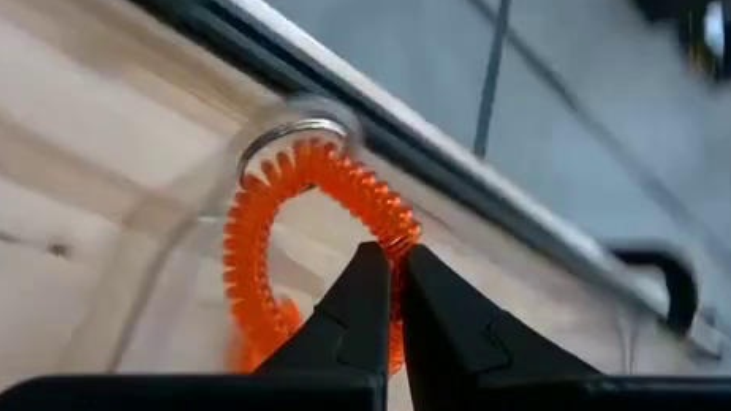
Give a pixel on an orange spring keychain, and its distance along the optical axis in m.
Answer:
(303, 217), 0.286 m

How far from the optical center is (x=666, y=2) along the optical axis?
2.996m

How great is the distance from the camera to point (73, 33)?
0.702 ft

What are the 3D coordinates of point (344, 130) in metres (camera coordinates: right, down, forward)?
(-0.013, -0.045, 0.307)

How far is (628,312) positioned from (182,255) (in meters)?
0.507

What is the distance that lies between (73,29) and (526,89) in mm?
1974

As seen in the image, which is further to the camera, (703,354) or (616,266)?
(703,354)

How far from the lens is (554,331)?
456 millimetres

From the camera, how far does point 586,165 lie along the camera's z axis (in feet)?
7.387

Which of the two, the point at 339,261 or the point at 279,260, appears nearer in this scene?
the point at 279,260

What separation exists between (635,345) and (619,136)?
2229 mm

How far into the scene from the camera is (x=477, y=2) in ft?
6.178

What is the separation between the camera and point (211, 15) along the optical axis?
0.230m

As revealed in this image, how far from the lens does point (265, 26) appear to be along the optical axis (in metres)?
0.251

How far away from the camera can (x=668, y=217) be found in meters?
2.835

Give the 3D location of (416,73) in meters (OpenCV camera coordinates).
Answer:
(0.161, -0.417, 1.602)

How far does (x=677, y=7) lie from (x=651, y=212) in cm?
131.7

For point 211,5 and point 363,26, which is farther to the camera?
point 363,26
